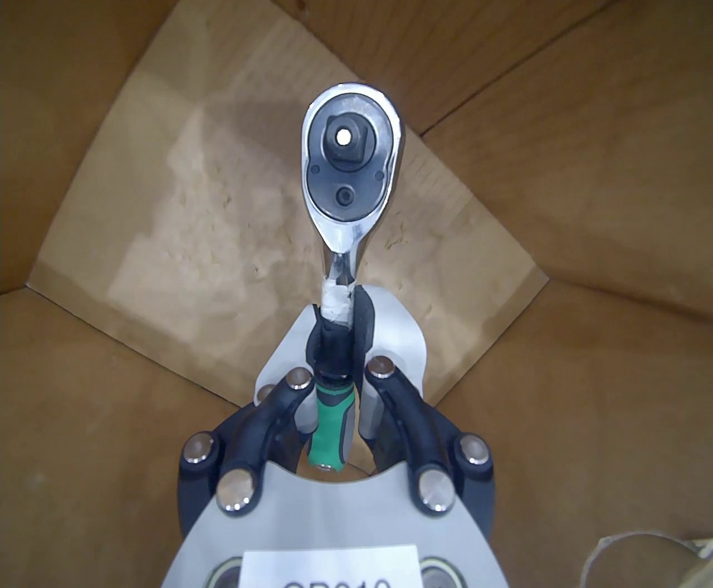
- Which is further into the scene, pixel column 189, row 310 or pixel column 274, row 105?
= pixel column 189, row 310
- Let me know whether pixel column 442, row 198 is farther from the camera than 6 in. Write 1 for yes and 0 for no.
= 1
- Estimate the distance from the camera to pixel column 216, row 175. Use inches. No need to be exact. Number only.
= 6
